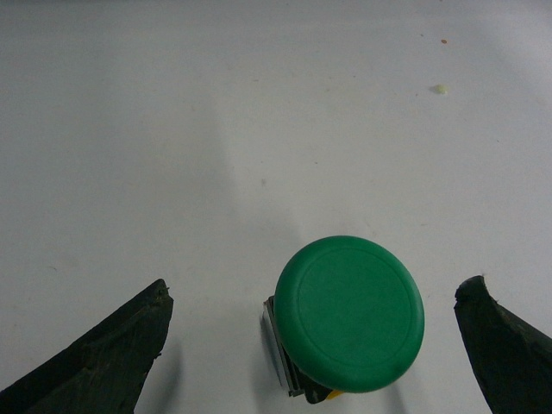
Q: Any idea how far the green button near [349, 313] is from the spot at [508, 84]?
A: 25.7 cm
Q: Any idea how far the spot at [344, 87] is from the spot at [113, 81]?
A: 15.0 cm
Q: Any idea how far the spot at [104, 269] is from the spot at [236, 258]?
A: 6.1 cm
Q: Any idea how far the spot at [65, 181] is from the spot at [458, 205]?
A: 21.4 cm
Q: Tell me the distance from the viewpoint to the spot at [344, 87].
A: 23.5 cm
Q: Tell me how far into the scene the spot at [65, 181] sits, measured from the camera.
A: 18.1 cm
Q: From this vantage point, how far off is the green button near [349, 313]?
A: 8.3 cm
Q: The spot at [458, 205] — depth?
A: 19.6 cm
